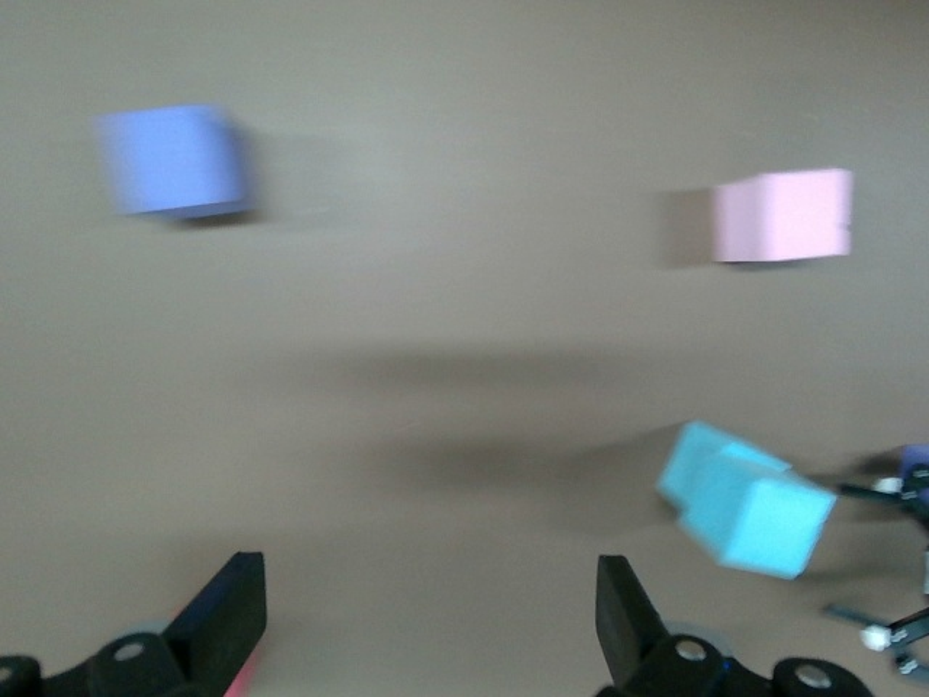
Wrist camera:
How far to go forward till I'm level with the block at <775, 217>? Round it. 25 centimeters in the pointing direction.
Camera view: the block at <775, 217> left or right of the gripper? I'm going with right.
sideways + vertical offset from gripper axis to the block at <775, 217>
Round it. You'd move 23 centimeters right and 14 centimeters up.
